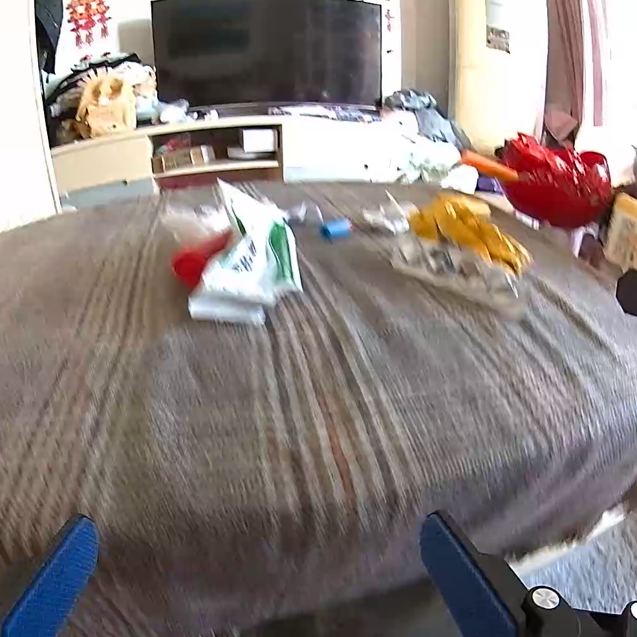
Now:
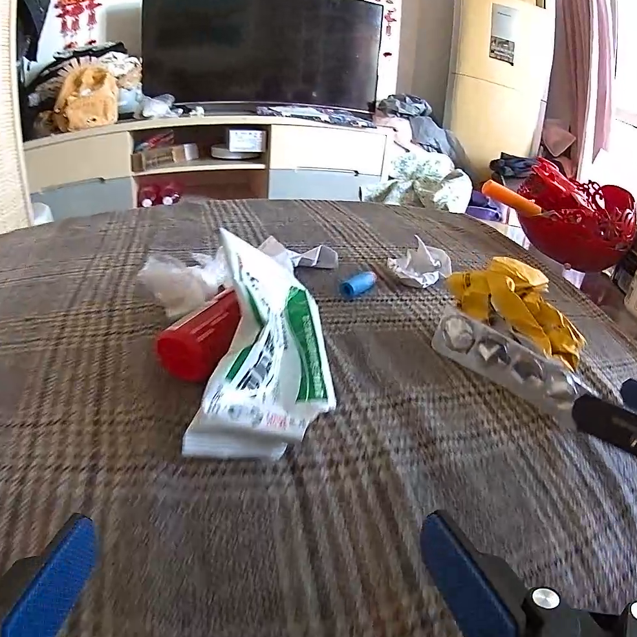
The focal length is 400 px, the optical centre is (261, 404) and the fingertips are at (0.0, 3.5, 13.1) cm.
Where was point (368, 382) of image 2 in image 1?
[334, 284]
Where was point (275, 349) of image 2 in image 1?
[256, 254]
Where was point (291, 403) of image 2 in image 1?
[267, 283]
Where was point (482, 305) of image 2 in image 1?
[433, 232]
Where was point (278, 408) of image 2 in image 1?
[257, 287]
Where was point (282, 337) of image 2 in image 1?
[262, 249]
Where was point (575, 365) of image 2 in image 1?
[518, 271]
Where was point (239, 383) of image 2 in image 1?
[229, 267]
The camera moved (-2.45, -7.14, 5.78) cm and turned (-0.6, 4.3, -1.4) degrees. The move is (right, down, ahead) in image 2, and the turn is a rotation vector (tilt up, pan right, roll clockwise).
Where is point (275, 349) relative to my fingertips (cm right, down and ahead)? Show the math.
In image 1: (256, 254)
Lens distortion: too large to triangulate
Depth by eye ≈ 17.6 cm
Right of the camera = (x - centre x) · depth / focal length = (275 - 261) · 17.6 / 400 = 0.6 cm
Down from the camera = (y - centre y) · depth / focal length = (349 - 404) · 17.6 / 400 = -2.4 cm
From the fingertips = (right, down, depth) - fingertips = (0.6, -2.4, 17.6) - (0.0, 3.5, 13.1) = (0.6, -5.9, 4.5) cm
Between the fingers? no
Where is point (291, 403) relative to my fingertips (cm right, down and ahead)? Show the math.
In image 1: (267, 283)
Lens distortion: small
Corrected for the turn = (267, 283) rotated by (0.6, -4.3, 1.4) degrees = (240, 278)
Parallax in y = 278 - 403 = -125 px
Pixels from centre = 278 - 404 = -126 px
Depth = (focal length · move down - pixels from centre · move ahead) / parallax = (400 · (-7.14) - (-126) · 5.78) / (-125) = (-2856 - (-728.28)) / (-125) = -2127.72 / (-125) = 17.0 cm
Right of the camera = (x - centre x) · depth / focal length = (291 - 261) · 17.0 / 400 = 1.3 cm
Down from the camera = (y - centre y) · depth / focal length = (403 - 404) · 17.0 / 400 = 0.0 cm
From the fingertips = (right, down, depth) - fingertips = (1.3, 0.0, 17.0) - (0.0, 3.5, 13.1) = (1.3, -3.5, 3.9) cm
Between the fingers? no
